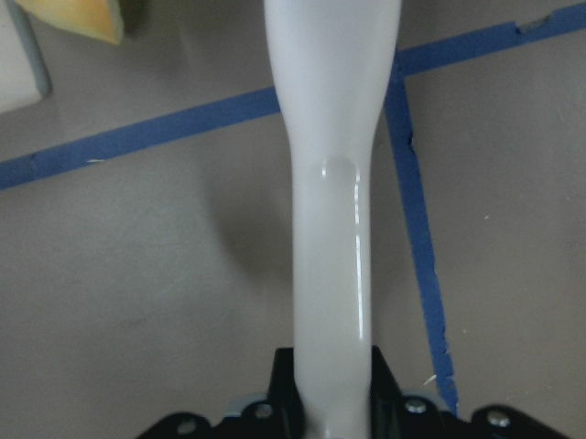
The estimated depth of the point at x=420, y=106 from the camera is 172 millimetres.
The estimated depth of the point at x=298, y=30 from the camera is 119 millimetres.
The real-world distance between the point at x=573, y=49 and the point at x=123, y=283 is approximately 209 millimetres.
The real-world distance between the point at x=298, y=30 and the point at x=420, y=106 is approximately 73 millimetres.
